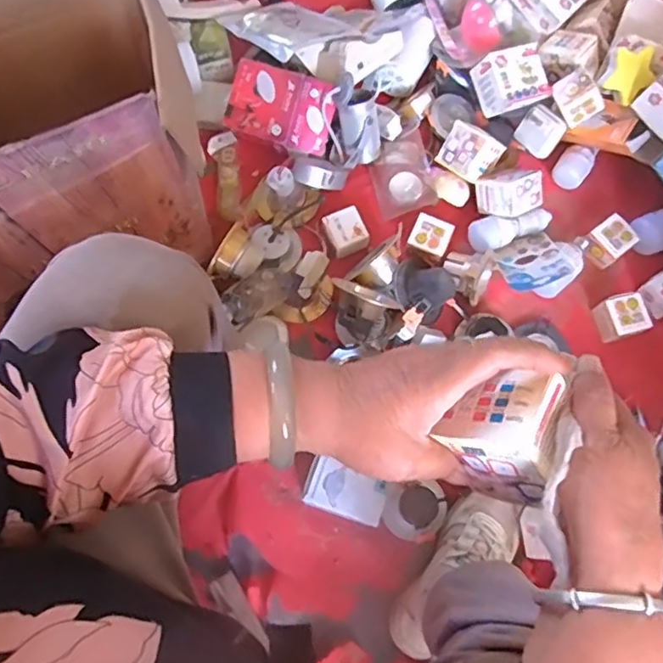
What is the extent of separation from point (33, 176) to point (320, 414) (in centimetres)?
32.9

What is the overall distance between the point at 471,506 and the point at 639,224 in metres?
0.492

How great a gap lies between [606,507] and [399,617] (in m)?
0.521

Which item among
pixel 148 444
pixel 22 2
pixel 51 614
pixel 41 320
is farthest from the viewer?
pixel 22 2

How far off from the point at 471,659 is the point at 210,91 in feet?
2.737

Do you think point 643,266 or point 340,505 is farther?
point 643,266

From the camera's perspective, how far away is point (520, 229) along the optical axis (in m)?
0.900

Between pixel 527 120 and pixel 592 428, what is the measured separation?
730mm

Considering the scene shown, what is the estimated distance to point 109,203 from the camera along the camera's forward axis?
1.957 feet

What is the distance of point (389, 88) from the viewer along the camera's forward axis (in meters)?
0.934

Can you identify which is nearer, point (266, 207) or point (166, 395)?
point (166, 395)

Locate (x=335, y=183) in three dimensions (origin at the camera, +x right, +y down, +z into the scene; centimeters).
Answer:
(0.6, -21.8, 88.7)

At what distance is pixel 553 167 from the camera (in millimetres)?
938

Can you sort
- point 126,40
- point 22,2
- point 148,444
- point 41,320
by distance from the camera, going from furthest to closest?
point 126,40
point 22,2
point 41,320
point 148,444

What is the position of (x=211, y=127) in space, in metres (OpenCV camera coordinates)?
(-0.183, -0.311, 0.918)

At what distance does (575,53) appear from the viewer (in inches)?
34.64

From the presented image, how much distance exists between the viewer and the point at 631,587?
279 millimetres

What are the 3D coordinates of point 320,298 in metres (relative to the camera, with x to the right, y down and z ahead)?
(-0.016, -0.048, 0.882)

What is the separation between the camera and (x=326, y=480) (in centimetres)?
74.1

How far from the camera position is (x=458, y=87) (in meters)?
0.937

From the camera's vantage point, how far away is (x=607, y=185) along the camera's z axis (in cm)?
93.4

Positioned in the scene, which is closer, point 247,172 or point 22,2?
point 22,2

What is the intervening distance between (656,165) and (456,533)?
57.6cm
